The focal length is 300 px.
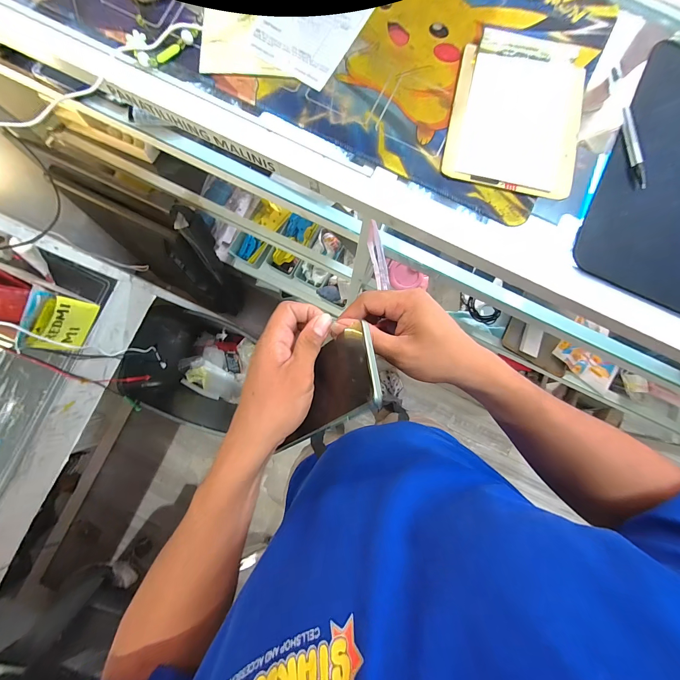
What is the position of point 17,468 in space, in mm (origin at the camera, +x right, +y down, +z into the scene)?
(-594, 237, 562)

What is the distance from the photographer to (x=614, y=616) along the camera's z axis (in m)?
0.145

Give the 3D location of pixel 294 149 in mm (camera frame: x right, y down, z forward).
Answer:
(-50, -209, 334)

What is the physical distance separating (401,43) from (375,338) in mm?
340

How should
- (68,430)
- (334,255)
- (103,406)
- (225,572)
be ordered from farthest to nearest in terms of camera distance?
1. (103,406)
2. (334,255)
3. (68,430)
4. (225,572)

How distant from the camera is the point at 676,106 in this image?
34.1 cm

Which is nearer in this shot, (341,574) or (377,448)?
(341,574)

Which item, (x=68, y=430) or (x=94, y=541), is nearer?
(x=68, y=430)

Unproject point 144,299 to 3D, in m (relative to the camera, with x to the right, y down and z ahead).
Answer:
(-0.437, -0.091, 0.682)

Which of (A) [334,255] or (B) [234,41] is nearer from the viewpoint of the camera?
(B) [234,41]

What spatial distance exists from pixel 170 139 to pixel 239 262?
1.788 ft

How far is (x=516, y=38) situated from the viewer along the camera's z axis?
1.096 feet

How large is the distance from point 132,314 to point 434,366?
2.205 feet

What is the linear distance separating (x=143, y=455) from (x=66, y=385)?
1028mm

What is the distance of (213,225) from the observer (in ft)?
3.444

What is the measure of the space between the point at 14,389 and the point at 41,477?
0.189 metres

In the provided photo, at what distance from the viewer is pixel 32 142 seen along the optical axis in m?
0.775

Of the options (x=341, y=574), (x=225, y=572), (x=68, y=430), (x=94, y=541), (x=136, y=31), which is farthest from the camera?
(x=94, y=541)

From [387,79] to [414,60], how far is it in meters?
0.039

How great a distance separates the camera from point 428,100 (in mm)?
336

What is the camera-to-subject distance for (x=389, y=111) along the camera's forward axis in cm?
33.3

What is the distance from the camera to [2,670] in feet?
1.950

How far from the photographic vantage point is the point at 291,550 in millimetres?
217
